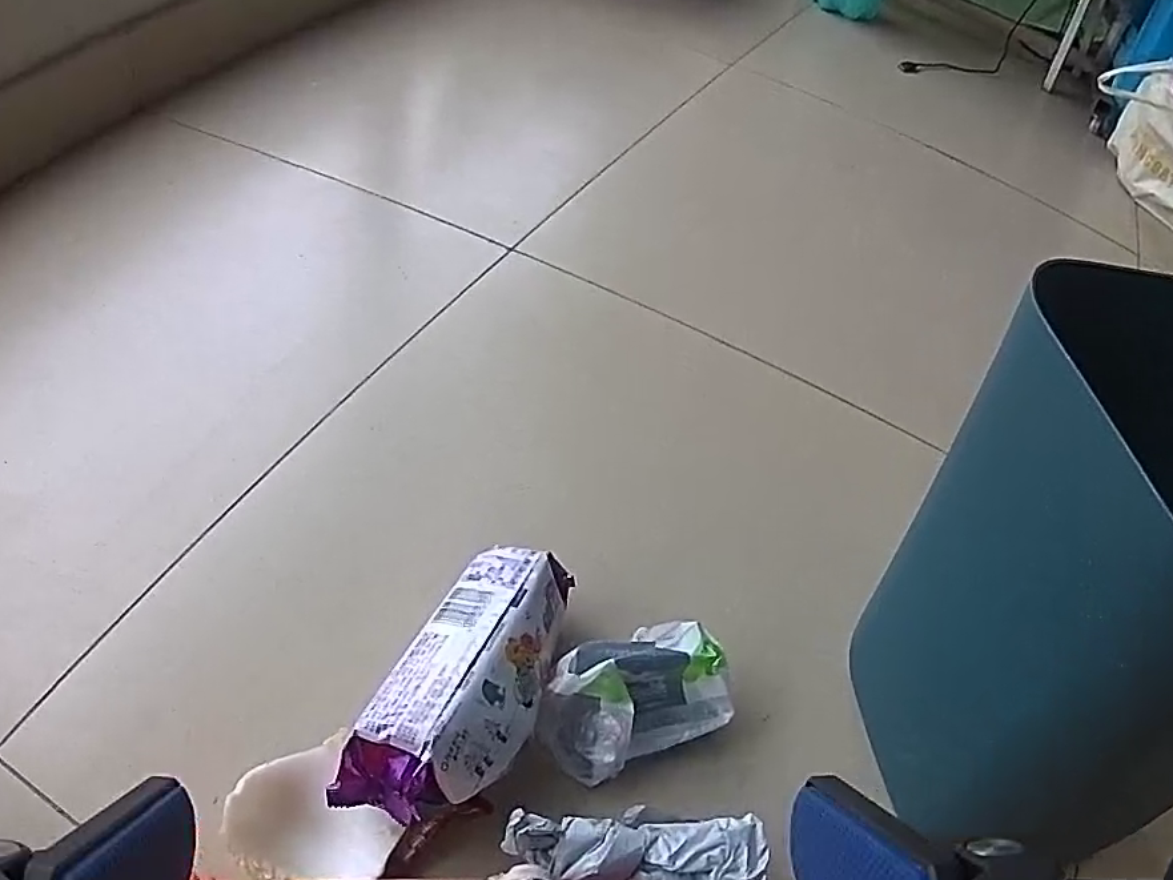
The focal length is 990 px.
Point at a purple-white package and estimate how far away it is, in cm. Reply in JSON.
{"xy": [448, 718], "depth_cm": 46.4}
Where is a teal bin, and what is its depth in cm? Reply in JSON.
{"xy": [1157, 543], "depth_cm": 31.5}
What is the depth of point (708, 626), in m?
0.606
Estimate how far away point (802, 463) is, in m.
0.709
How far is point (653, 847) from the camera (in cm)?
48.0
